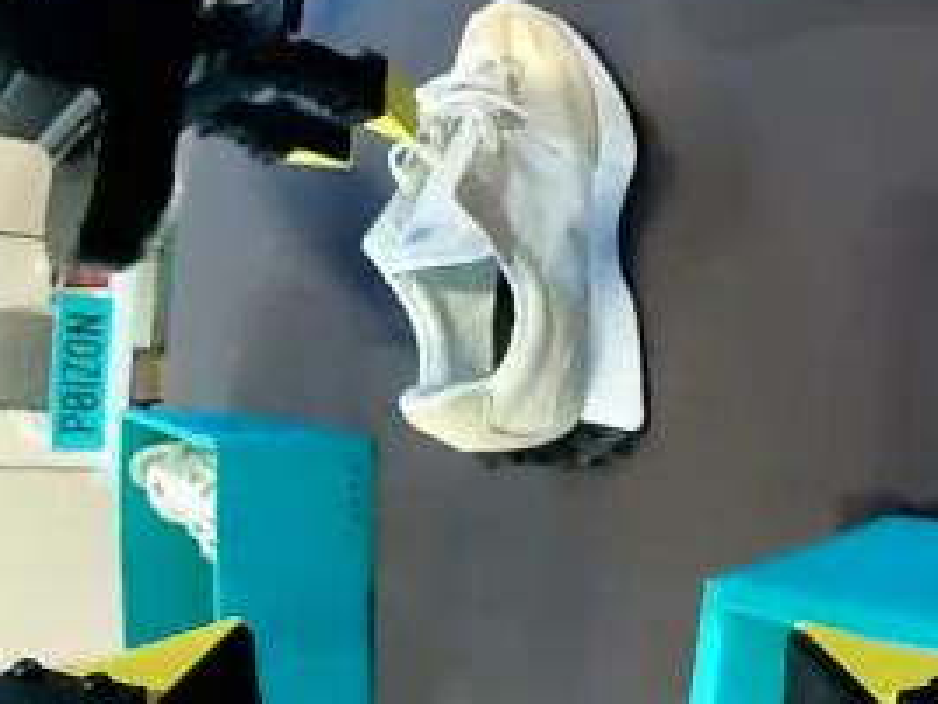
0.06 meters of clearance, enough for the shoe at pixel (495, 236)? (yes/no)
no

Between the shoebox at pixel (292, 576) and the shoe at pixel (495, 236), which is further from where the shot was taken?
the shoebox

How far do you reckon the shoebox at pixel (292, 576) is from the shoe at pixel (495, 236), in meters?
roughly 0.339 meters

